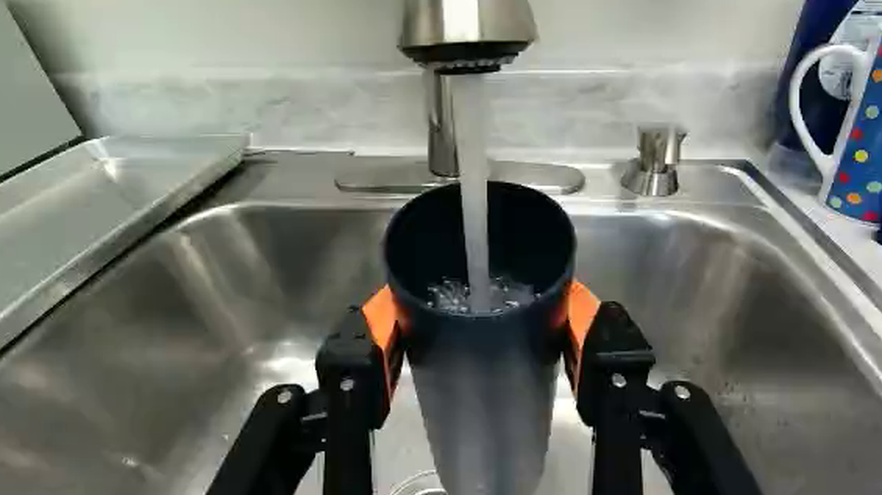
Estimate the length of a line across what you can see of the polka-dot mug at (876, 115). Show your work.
True size ~ 14.0 cm
Edge pixels: (876, 38), (876, 222)
Apparent size = 222 - 38 = 184 px
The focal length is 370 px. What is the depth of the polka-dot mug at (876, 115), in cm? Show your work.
Distance from the camera = focal length * true size / apparent size = 370 * 14.0 / 184 = 28.2 cm
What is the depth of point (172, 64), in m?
0.452
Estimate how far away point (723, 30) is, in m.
0.378
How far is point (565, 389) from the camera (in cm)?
40.1
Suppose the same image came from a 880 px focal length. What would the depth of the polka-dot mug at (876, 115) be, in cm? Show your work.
Distance from the camera = focal length * true size / apparent size = 880 * 14.0 / 184 = 67.0 cm
